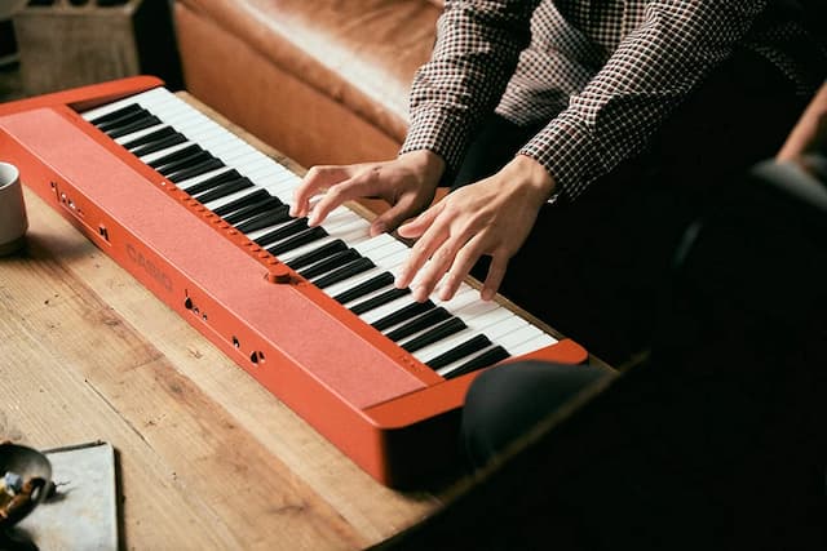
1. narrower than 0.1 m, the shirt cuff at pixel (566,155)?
yes
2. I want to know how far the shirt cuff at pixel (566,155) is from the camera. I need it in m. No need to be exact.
Depth: 1.6 m.
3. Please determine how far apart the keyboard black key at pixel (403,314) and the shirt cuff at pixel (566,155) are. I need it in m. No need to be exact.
Roughly 0.3 m.
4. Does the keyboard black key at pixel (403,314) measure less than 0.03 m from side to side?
yes
